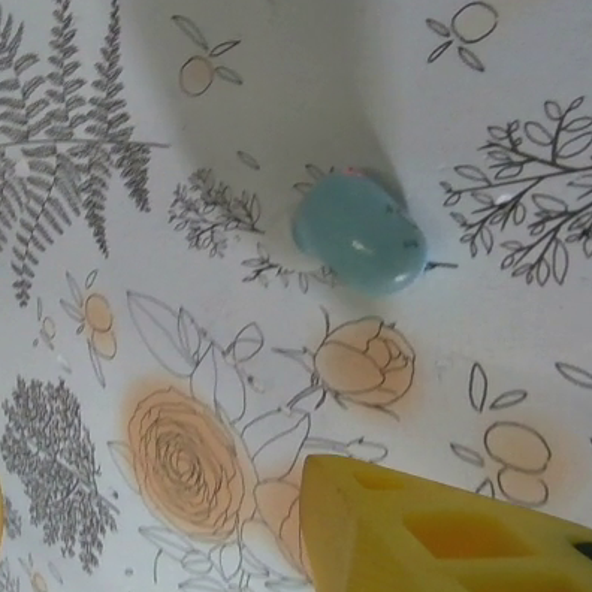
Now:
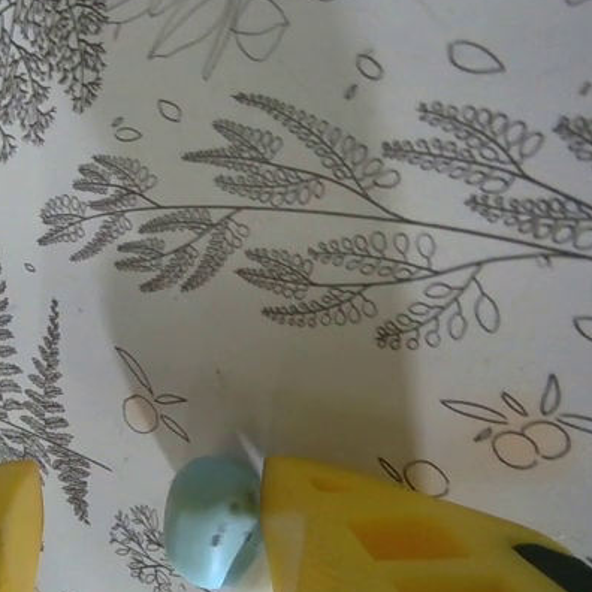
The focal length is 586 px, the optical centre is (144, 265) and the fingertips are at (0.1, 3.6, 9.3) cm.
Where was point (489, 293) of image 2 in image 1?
out of view
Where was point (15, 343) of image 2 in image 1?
[79, 55]
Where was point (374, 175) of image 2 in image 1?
out of view
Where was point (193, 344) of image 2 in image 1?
out of view
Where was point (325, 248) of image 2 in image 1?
out of view
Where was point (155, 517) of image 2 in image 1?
[211, 177]
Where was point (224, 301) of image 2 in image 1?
out of view
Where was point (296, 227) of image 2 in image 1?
out of view
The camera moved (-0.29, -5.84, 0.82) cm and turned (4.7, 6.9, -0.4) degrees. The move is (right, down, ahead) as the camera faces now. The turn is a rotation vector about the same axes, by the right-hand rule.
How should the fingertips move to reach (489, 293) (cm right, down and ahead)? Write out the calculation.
Match in image 1: out of view, so can't triangulate
Depth: about 7.6 cm
Right of the camera = (x - centre x) * depth / focal length = (489 - 144) * 7.6 / 586 = 4.5 cm
Down from the camera = (y - centre y) * depth / focal length = (293 - 265) * 7.6 / 586 = 0.4 cm
From the fingertips = (right, down, depth) - fingertips = (4.5, 0.4, 7.6) - (0.1, 3.6, 9.3) = (4.4, -3.2, -1.7) cm
Between the fingers? no
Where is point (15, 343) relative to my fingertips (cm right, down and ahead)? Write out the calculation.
Match in image 1: (79, 55)
Lens distortion: small
Corrected for the turn = (79, 55) rotated by (-4.7, -6.9, 0.4) degrees = (10, 103)
Disparity in y = 103 - 343 = -240 px
Pixels from centre = 103 - 265 = -162 px
Depth = (focal length * move down - pixels from centre * move ahead) / disparity = (586 * (-5.84) - (-162) * 0.82) / (-240) = (-3422.24 - (-132.84)) / (-240) = -3289.4 / (-240) = 13.7 cm
Right of the camera = (x - centre x) * depth / focal length = (15 - 144) * 13.7 / 586 = -3.0 cm
Down from the camera = (y - centre y) * depth / focal length = (343 - 265) * 13.7 / 586 = 1.8 cm
From the fingertips = (right, down, depth) - fingertips = (-3.0, 1.8, 13.7) - (0.1, 3.6, 9.3) = (-3.1, -1.8, 4.4) cm
Between the fingers? no
